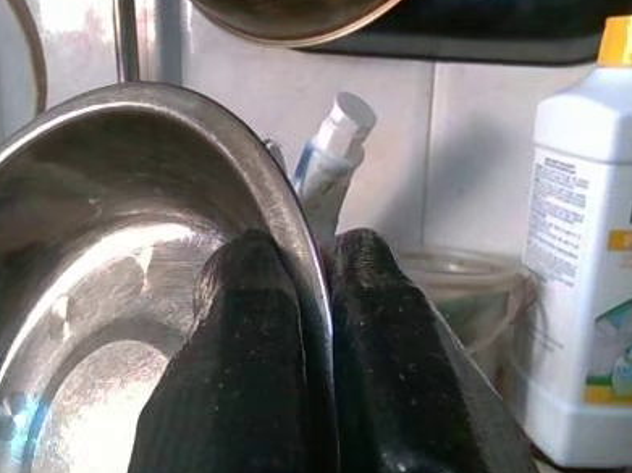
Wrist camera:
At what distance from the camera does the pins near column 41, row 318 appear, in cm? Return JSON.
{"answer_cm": null}
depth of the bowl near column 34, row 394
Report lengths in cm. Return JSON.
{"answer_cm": 17.1}
